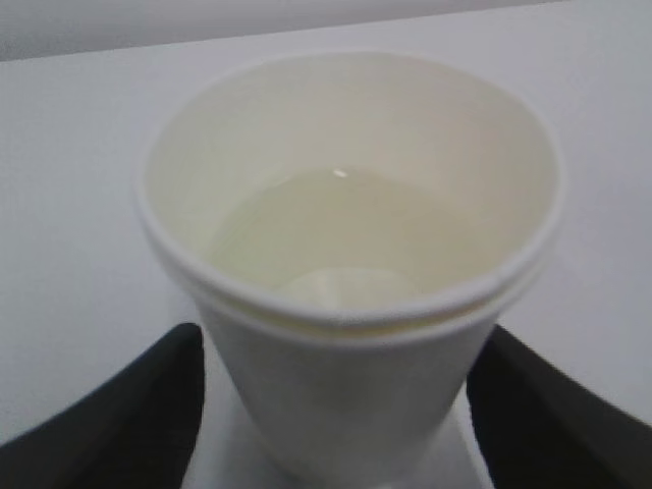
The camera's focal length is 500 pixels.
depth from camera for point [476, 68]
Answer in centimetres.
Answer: 29.3 centimetres.
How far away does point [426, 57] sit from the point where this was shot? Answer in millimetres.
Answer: 296 millimetres.
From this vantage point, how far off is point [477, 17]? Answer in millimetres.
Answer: 353 millimetres.
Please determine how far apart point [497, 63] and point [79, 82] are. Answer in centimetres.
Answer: 24.3 centimetres.
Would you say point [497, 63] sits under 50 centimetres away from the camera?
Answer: Yes.
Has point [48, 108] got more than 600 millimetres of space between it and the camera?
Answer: No.
